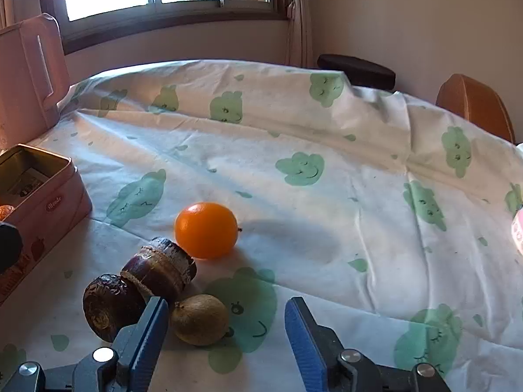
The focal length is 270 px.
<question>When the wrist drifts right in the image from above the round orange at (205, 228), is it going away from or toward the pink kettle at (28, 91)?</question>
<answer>Away from.</answer>
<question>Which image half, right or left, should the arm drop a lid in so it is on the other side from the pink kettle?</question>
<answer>Right.</answer>
